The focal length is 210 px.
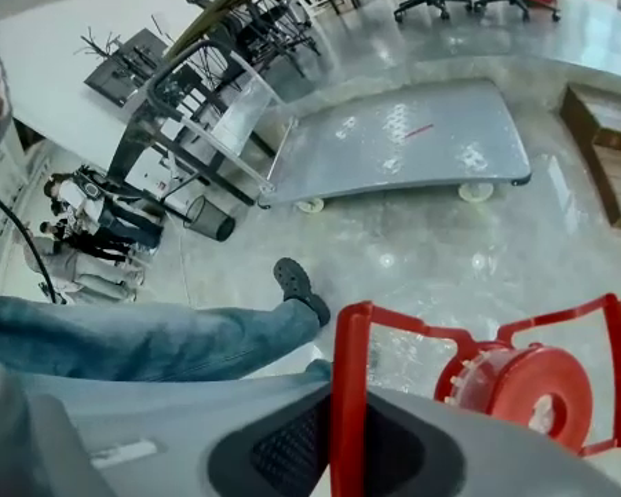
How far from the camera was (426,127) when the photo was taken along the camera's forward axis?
0.693m

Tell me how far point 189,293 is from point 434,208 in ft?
5.408

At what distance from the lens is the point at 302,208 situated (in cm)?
107.8

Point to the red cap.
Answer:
(536,395)

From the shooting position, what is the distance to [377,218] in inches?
33.49

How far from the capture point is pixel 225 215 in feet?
4.607

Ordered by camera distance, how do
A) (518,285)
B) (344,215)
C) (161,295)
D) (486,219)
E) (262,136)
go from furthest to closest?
(161,295) > (262,136) > (344,215) > (486,219) > (518,285)

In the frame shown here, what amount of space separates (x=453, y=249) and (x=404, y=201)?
292mm

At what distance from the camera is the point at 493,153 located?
19.88 inches

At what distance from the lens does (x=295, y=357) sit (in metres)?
0.813

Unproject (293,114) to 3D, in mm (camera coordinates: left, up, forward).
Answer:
(118, 825, 1218)

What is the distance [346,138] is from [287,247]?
59.0 centimetres

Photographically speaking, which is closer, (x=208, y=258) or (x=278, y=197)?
(x=278, y=197)

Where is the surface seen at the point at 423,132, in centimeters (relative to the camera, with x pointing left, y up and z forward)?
(-40.9, 45.6, 68.6)

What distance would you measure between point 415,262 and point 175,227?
2.417m

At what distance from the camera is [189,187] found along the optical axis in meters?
2.369

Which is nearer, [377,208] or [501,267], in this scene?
[501,267]

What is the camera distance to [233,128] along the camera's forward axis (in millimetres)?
822
